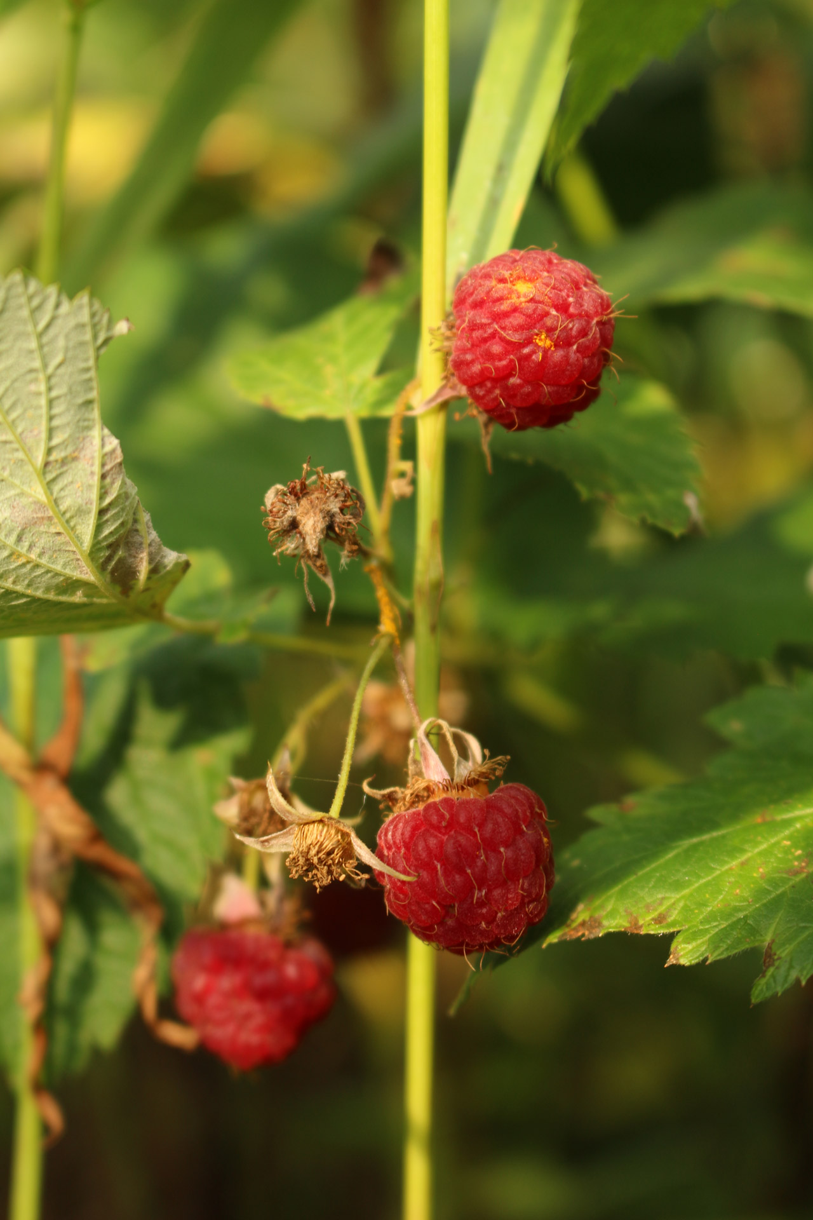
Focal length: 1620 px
[INFO] required jaw opening for the red raspberry at pixel (x=530, y=338): 1.6 cm
[INFO] the brown dried calyx at pixel (x=315, y=842) actual length: 1.5 cm
[INFO] the brown dried calyx at pixel (x=315, y=842) distance from viewpoint: 15.3 cm
